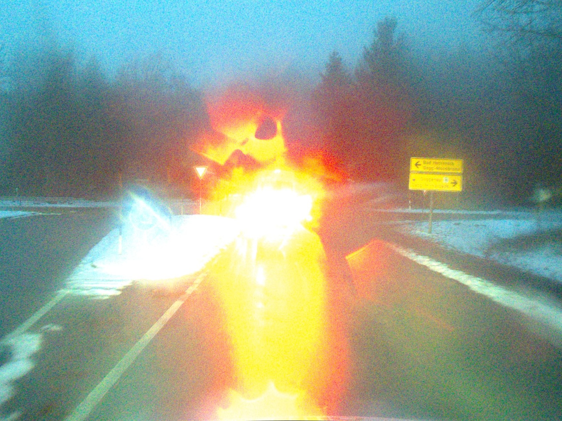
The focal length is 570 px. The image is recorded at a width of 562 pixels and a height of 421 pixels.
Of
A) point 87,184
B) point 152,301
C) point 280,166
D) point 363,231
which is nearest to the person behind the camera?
point 152,301

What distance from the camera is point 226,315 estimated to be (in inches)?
297

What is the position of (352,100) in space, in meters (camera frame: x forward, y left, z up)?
(69.26, -8.78, 12.87)

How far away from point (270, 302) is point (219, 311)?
100cm

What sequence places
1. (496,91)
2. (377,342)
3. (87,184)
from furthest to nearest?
(496,91) > (87,184) > (377,342)

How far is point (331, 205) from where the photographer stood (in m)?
56.6

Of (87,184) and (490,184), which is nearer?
(87,184)

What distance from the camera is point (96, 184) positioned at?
11.4m

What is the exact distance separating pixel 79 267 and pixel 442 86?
17.5 meters

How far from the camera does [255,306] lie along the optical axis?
8200 mm

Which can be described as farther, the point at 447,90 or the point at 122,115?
the point at 447,90

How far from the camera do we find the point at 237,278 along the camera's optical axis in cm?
1101

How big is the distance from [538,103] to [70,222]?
17.9 meters

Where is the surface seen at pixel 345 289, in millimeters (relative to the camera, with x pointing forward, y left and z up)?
(9954, -1128, -1322)

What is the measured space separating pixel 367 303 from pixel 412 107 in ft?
56.8

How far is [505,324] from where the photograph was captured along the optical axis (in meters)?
7.42

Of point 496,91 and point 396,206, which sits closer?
point 496,91

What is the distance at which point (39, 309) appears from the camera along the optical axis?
25.1 ft

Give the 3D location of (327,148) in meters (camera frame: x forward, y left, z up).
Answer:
(68.09, -5.64, 7.16)

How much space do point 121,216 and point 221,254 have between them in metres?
3.92

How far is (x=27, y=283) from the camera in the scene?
9949 mm

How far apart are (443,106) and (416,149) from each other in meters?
2.07

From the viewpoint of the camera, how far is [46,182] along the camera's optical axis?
1957 inches
